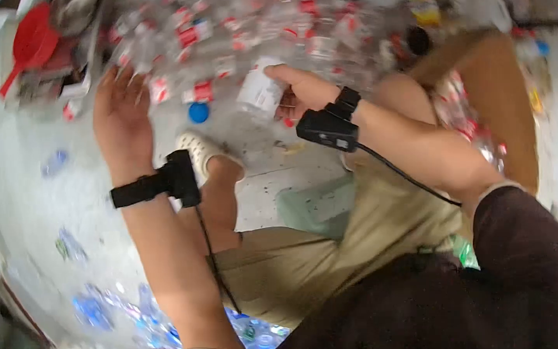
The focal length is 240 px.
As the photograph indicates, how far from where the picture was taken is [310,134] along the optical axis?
0.883ft

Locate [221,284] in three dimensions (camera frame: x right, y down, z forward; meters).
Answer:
(-0.085, 0.156, 0.307)

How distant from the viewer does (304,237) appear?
0.472 meters

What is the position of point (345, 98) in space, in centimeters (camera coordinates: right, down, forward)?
(8.3, -9.6, 28.1)

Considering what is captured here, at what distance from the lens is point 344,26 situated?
52.1 centimetres

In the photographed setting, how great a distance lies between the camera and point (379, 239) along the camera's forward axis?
1.178 feet

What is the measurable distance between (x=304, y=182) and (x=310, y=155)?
0.298 feet

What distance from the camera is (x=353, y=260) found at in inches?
14.53

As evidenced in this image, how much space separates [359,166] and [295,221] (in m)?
0.475

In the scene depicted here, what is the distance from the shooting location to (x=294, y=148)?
747 millimetres

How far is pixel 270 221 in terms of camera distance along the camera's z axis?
81.5cm

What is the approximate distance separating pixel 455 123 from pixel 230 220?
71.9cm

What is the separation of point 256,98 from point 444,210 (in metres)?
0.362

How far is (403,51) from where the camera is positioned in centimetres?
58.6

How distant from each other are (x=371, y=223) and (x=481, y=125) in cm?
64.1

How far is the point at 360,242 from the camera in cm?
37.3

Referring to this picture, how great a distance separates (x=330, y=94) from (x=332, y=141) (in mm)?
65

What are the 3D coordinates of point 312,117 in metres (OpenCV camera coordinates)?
(0.038, -0.066, 0.266)
